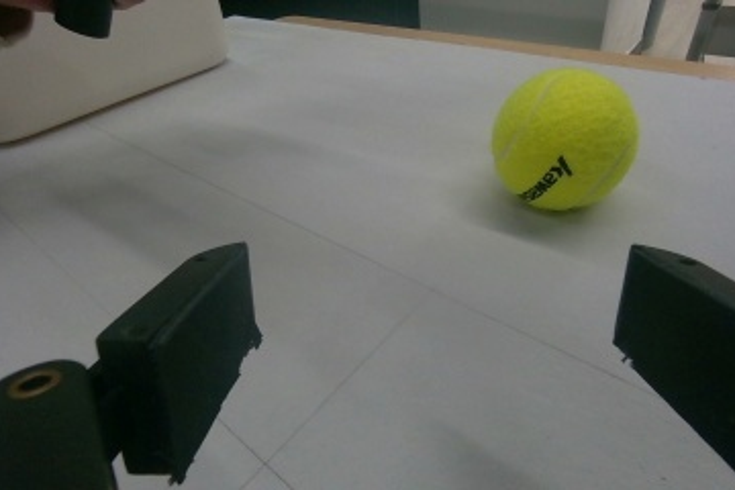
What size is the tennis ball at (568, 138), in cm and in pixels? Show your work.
Physical span: about 6.2 cm
Edges: (493, 138), (638, 138)
Span in the image = 638 - 493 = 145 px
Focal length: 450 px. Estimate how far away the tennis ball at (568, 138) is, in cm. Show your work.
Distance = focal length * physical span / span in the image = 450 * 6.2 / 145 = 19.2 cm
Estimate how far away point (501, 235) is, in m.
0.217
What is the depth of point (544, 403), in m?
0.149
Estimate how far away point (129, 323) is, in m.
0.065
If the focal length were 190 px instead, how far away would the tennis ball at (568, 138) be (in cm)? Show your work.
Distance = focal length * physical span / span in the image = 190 * 6.2 / 145 = 8.1 cm
